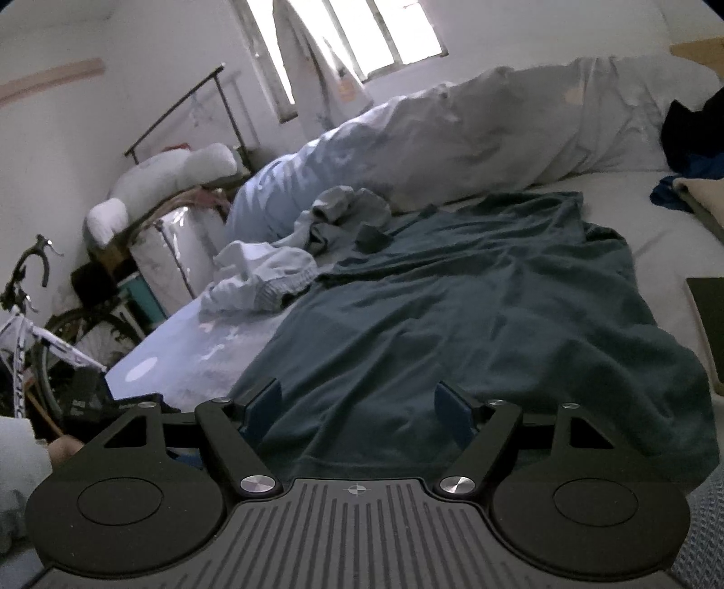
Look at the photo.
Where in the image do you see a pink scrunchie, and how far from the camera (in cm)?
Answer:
Not visible.
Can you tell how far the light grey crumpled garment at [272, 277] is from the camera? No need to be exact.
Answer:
58 centimetres.
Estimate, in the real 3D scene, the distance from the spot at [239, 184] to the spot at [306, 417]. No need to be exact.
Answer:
134 centimetres.
